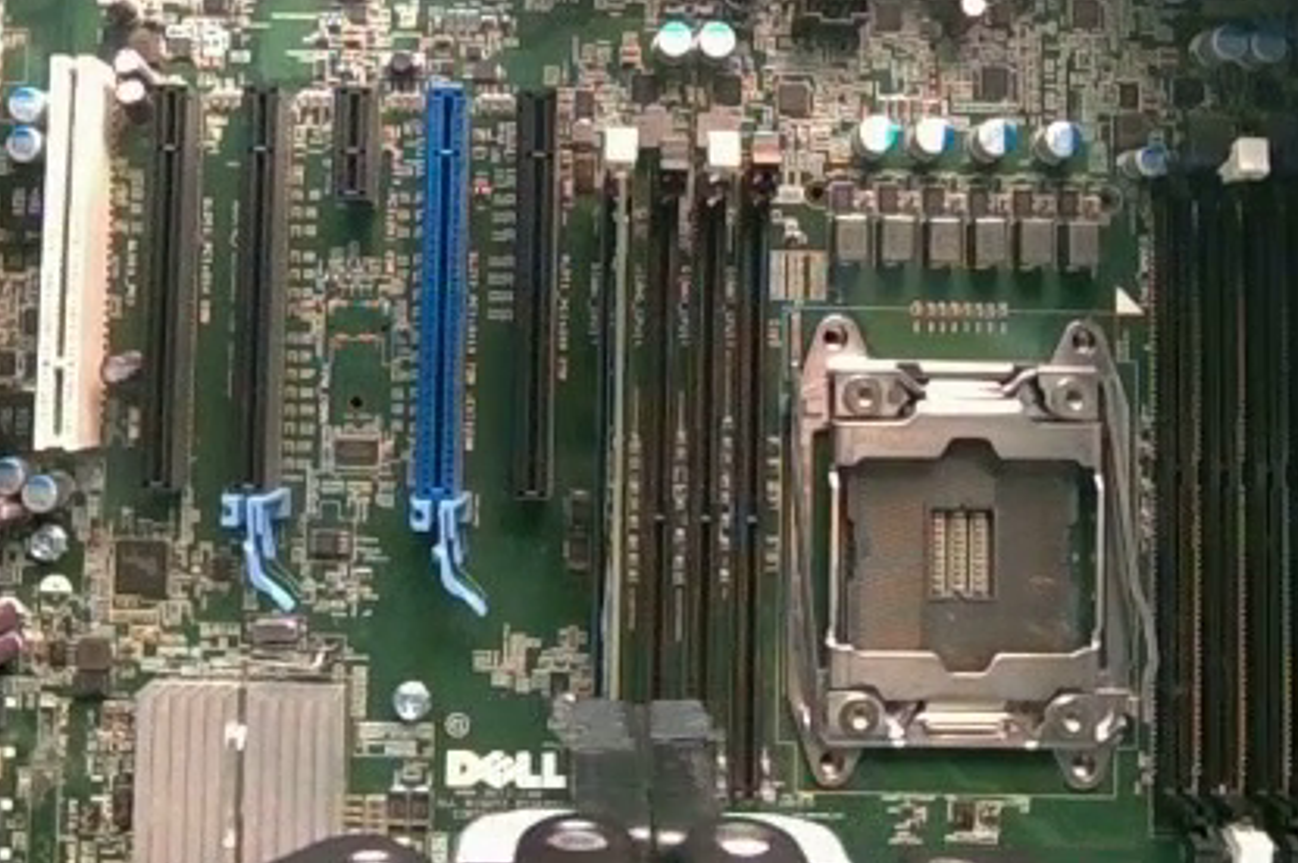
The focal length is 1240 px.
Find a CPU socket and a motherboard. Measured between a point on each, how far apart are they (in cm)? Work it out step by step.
CPU socket: pixel (964, 533), depth ≈ 27.5 cm
Motherboard: pixel (498, 326), depth ≈ 28.0 cm
Difference across the image ≈ 11.4 cm
Depth difference = 28.0 − 27.5 = 0.5 cm
Distance = √(difference across the image² + depth difference²) = √(11.4² + 0.5²) = 11.4 cm
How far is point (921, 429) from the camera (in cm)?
26.9
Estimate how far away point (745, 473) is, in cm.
27.5
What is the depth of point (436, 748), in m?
0.274
